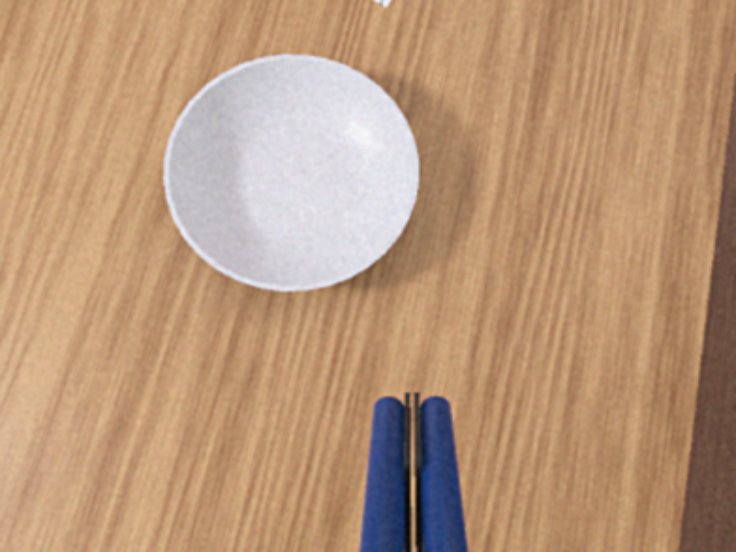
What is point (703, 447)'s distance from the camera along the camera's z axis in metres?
1.19

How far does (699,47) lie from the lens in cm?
45.0

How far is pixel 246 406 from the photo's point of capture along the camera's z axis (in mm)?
384

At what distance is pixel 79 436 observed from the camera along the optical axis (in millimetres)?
380

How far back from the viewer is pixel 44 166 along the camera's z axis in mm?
423

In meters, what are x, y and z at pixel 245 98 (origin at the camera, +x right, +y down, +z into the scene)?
(-0.083, -0.120, 0.415)

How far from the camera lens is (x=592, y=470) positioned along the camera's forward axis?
1.226ft

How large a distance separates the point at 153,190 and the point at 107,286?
0.07m

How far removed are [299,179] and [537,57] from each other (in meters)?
0.20

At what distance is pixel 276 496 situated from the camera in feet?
1.22

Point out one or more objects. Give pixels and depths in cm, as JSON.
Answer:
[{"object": "bowl", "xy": [291, 173], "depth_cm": 41.9}]

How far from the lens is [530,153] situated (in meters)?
0.43

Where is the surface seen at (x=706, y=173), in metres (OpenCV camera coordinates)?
(0.250, -0.076, 0.425)

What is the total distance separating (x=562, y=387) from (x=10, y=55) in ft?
1.47
